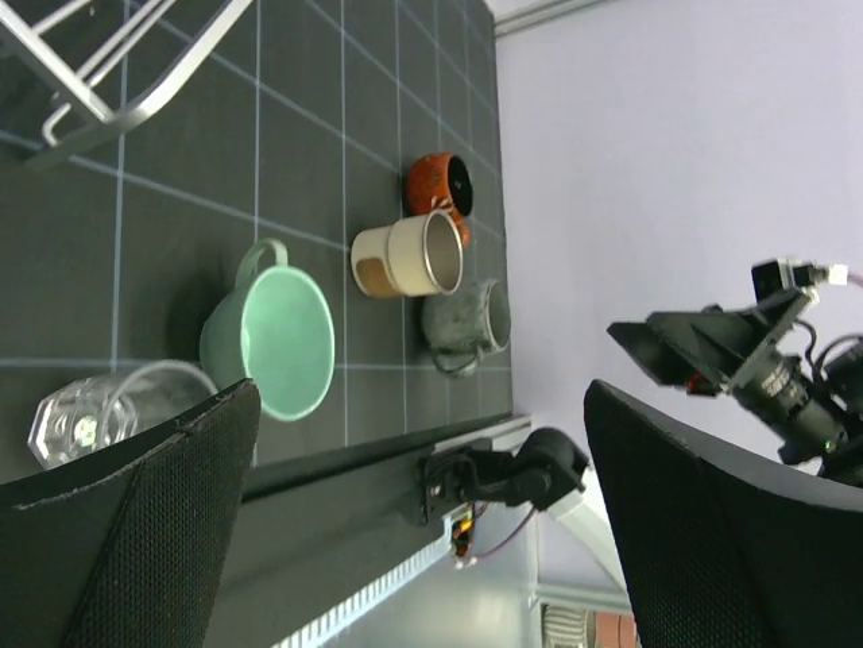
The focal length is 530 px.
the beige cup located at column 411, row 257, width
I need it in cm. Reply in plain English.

The width of the beige cup located at column 411, row 257 is 6.9cm.

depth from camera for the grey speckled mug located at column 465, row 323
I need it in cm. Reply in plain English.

Looking through the camera, the grey speckled mug located at column 465, row 323 is about 55.9cm away.

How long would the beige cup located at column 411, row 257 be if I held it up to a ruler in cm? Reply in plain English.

Tip to tip, the beige cup located at column 411, row 257 measures about 10.8cm.

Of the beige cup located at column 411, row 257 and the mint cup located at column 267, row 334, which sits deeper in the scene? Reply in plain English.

Between the mint cup located at column 267, row 334 and the beige cup located at column 411, row 257, the one that lies farther from the camera is the beige cup.

